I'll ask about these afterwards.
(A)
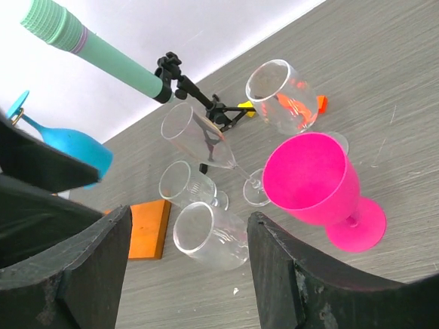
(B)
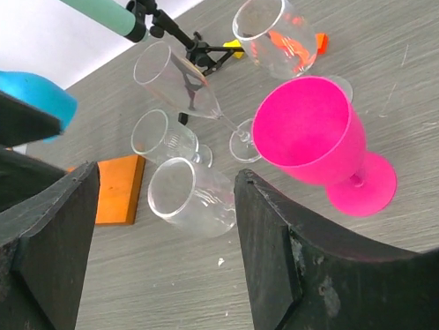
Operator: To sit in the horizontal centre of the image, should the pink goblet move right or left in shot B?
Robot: Left.
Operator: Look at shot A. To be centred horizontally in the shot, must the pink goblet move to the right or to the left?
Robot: Left.
